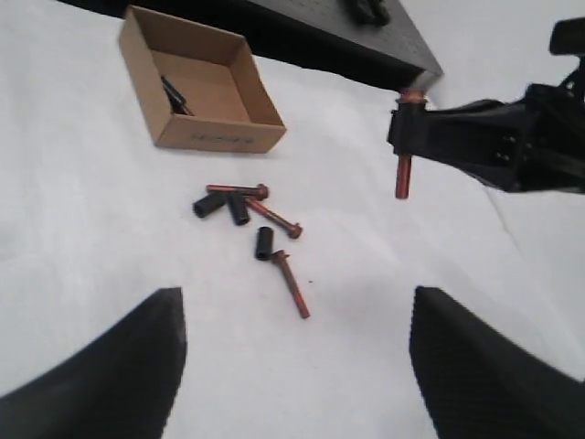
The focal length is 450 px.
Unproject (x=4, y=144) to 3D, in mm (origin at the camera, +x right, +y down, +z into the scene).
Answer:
(-245, -47, 387)

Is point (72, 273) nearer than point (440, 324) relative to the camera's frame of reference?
No

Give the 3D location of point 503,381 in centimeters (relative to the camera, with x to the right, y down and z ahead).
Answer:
(3.4, 3.0, 7.4)

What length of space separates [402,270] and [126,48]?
446mm

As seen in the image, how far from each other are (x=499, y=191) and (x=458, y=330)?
909mm

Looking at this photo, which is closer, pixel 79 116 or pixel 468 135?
pixel 468 135

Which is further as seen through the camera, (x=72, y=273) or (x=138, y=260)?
(x=138, y=260)

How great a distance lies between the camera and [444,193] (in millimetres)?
821

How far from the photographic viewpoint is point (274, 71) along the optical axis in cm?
70.1

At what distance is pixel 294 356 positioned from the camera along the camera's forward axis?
1.466 feet

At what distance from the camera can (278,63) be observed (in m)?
0.720

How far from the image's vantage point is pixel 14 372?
30.9 centimetres

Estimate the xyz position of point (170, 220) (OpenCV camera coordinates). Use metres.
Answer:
(-0.121, 0.021, 0.445)

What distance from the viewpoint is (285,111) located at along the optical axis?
0.662 m

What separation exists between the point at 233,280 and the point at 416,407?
252 mm

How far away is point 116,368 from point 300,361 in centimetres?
39.3

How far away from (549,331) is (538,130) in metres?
0.653

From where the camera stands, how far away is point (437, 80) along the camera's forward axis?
39.74 inches

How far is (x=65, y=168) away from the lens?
1.340ft

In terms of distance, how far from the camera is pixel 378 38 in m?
0.885

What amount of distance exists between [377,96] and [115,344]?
2.762ft

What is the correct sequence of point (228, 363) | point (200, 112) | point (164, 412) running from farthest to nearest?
point (200, 112)
point (228, 363)
point (164, 412)

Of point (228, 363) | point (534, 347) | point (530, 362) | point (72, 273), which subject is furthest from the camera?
point (534, 347)
